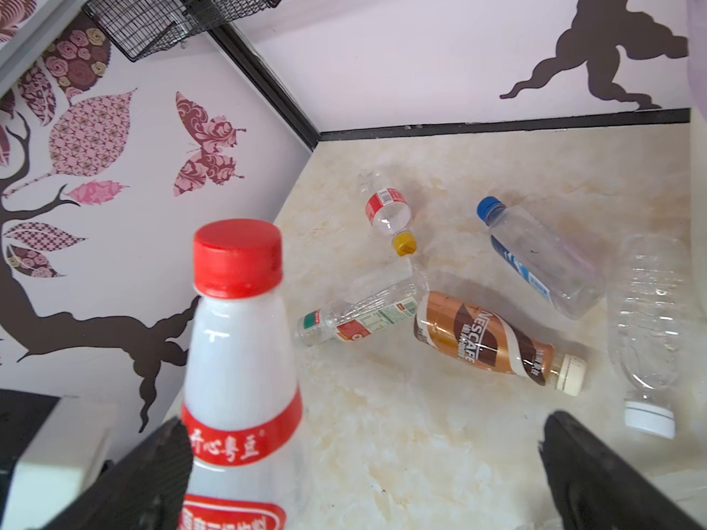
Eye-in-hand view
If this photo were rotated 90 degrees counterclockwise, would the frosted red-capped bottle at (244, 511) end up above or below the blue-capped bottle at (555, 267)?
below
From which side of the photo should a sideways-moving cover start so that the blue-capped bottle at (555, 267) stays visible longer than the frosted red-capped bottle at (244, 511), left or right?
left
